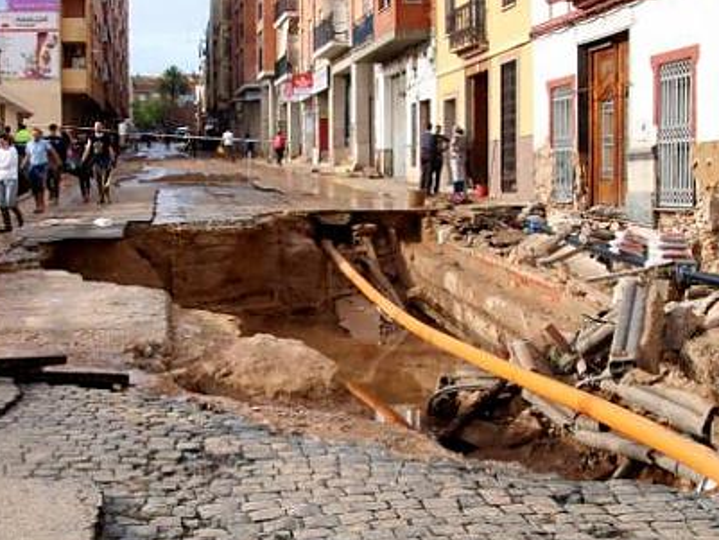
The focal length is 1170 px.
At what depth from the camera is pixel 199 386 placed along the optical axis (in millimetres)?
8099

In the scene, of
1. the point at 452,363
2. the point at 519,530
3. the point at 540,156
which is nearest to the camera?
the point at 519,530

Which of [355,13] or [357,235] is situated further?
[355,13]

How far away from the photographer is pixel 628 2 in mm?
17101

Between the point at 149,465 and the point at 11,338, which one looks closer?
the point at 149,465

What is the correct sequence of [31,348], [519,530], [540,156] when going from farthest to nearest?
[540,156] → [31,348] → [519,530]

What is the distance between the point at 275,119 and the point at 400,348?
4953cm

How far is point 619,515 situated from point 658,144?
1241 cm

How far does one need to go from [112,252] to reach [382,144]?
1932cm

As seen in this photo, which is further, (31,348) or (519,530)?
(31,348)

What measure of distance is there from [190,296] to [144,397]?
9.82 meters

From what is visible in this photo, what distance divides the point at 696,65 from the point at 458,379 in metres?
6.89

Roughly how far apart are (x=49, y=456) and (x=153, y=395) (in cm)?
158

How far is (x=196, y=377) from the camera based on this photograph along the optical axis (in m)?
8.23

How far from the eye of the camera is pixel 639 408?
8.16 m

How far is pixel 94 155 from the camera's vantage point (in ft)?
76.4

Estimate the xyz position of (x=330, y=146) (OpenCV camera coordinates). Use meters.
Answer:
(-1.05, -4.48, 42.35)

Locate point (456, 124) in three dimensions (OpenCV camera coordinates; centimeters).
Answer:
(215, -324, 2624)

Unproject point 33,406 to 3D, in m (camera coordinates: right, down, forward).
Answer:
(-1.71, 0.71, 6.04)

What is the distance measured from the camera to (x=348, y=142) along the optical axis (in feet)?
134

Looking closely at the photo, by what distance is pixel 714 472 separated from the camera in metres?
6.28

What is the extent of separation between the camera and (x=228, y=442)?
5455 millimetres

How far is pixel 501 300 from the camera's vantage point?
1371cm
